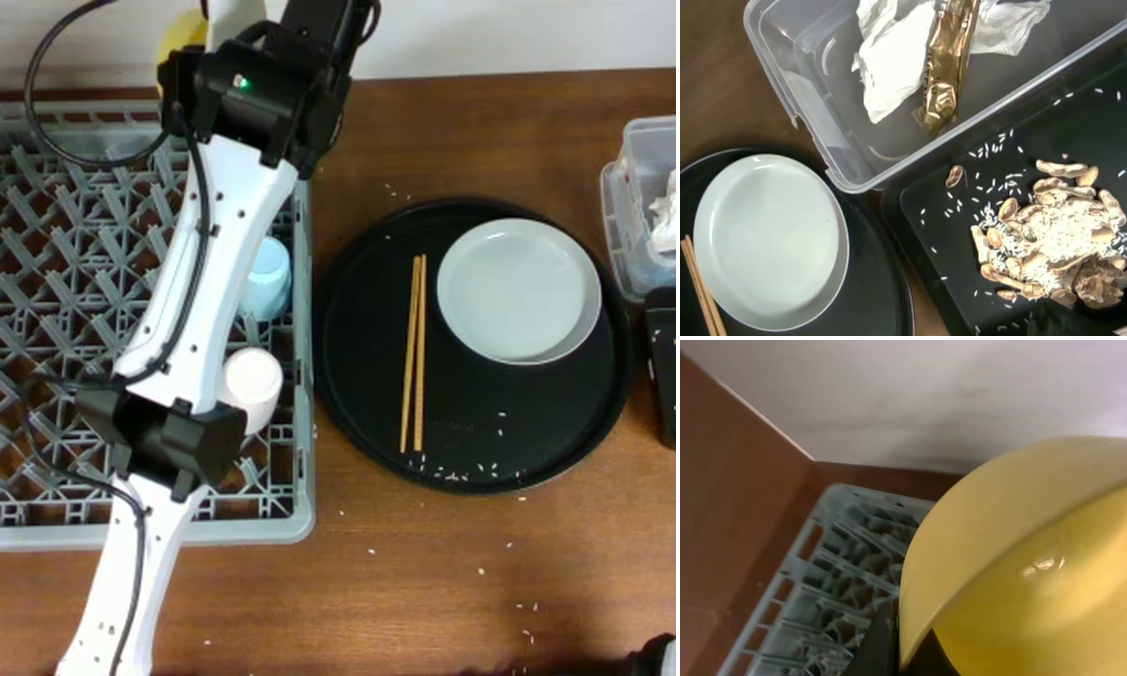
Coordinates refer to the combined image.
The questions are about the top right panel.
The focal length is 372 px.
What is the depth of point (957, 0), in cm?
31.2
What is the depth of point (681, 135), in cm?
45.4
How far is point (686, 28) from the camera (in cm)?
45.4
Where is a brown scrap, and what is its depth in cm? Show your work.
Position in the image: (953, 44)
Opposite edges: (929, 48), (967, 56)
Span in the image = sqrt((967 - 929)^2 + (56 - 48)^2) = 39 px
Real span ≈ 3.5 cm
Depth = focal length * real span / span in the image = 372 * 3.5 / 39 = 33.4 cm
